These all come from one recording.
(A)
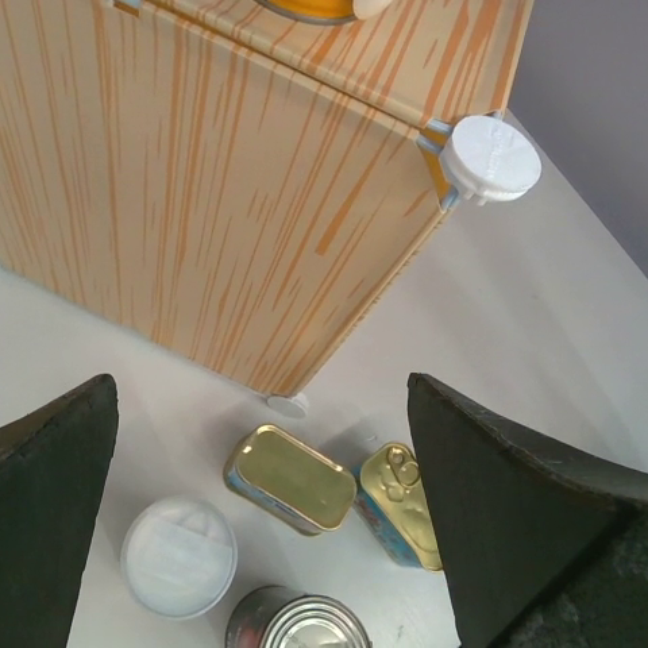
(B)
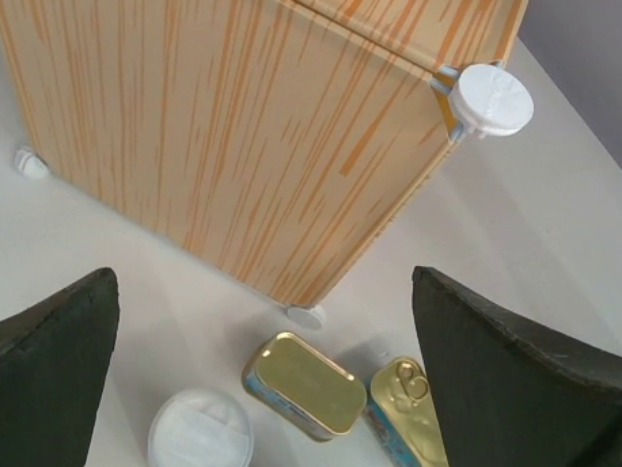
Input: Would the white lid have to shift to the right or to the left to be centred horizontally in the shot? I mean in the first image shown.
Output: Right.
